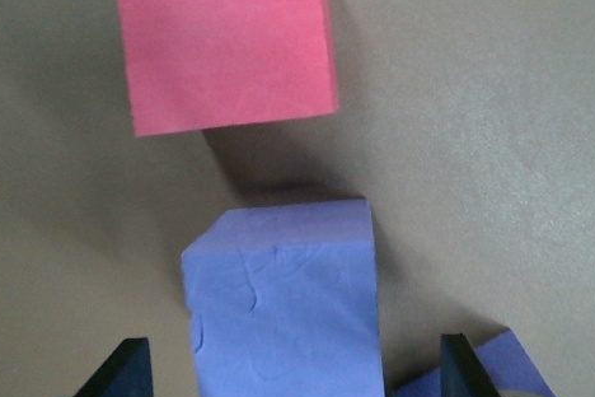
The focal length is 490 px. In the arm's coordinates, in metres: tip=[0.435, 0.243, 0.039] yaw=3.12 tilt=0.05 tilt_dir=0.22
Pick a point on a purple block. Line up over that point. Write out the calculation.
Purple block: at (280, 278)
Where the gripper would land: (297, 341)
Offset right in the image ≈ -0.003 m
Offset up in the image ≈ 0.028 m
Image right, in the arm's axes = (cos(yaw), sin(yaw)) = (cos(3.12), sin(3.12)) = (-1.000, 0.022)
Image up, in the arm's axes = (-sin(yaw), cos(yaw)) = (-0.022, -1.000)
Move = offset right · image right + offset up · image up = -0.003 · (-1.000, 0.022) + 0.028 · (-0.022, -1.000) = (0.002, -0.028) m
New position = tip + move = (0.435, 0.243) + (0.002, -0.028) = (0.437, 0.215) m
Length of the move = √(0.002² + (-0.028)²) = 0.028 m
Lined up already (within 0.02 m)? 0.028 ≥ 0.02, so no
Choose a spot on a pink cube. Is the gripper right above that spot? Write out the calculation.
Pink cube: at (223, 1)
Where the gripper would land: (297, 341)
Offset right in the image ≈ -0.016 m
Offset up in the image ≈ 0.108 m
Image right, in the arm's axes = (cos(yaw), sin(yaw)) = (cos(3.12), sin(3.12)) = (-1.000, 0.022)
Image up, in the arm's axes = (-sin(yaw), cos(yaw)) = (-0.022, -1.000)
Move = offset right · image right + offset up · image up = -0.016 · (-1.000, 0.022) + 0.108 · (-0.022, -1.000) = (0.014, -0.108) m
New position = tip + move = (0.435, 0.243) + (0.014, -0.108) = (0.449, 0.135) m
Length of the move = √(0.014² + (-0.108)²) = 0.109 m
Lined up (within 0.02 m)? 0.109 ≥ 0.02, so no
